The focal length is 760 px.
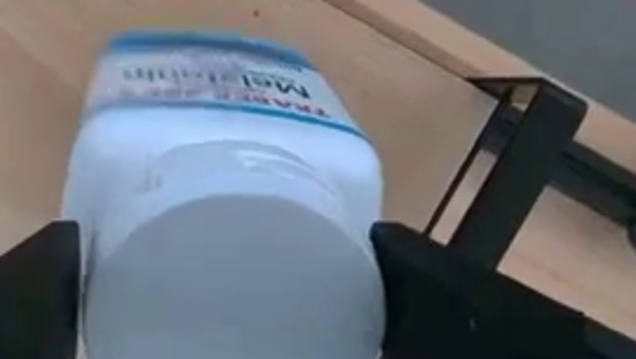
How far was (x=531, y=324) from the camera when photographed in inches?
3.12

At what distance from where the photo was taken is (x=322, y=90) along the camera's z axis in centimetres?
13.3

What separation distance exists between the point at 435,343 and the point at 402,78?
4.24 inches

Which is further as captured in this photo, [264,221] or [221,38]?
[221,38]

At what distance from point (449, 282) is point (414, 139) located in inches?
4.19

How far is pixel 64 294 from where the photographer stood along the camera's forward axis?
88mm

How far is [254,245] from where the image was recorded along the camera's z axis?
93 millimetres

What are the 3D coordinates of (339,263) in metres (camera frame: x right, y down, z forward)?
(0.002, 0.010, 0.097)

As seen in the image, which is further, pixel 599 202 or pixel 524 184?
pixel 599 202

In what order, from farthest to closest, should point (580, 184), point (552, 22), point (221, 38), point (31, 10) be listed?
point (552, 22) → point (580, 184) → point (31, 10) → point (221, 38)

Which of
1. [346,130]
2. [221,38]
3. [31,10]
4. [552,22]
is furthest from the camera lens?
[552,22]

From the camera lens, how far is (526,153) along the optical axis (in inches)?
6.43

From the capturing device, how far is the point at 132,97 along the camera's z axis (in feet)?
0.38

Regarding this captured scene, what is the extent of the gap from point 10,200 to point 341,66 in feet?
0.28

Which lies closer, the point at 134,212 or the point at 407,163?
the point at 134,212

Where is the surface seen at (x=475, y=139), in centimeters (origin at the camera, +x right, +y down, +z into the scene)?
(3.7, -1.0, 19.7)

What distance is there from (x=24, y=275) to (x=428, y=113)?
12.9 centimetres

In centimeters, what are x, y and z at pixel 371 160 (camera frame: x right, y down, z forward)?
(0.7, -0.3, 11.8)

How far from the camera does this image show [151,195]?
0.09 m

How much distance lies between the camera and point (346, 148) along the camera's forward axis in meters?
0.12

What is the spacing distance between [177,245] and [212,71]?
44 millimetres

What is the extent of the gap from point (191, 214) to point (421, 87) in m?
0.11

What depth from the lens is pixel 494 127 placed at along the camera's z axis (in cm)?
19.6
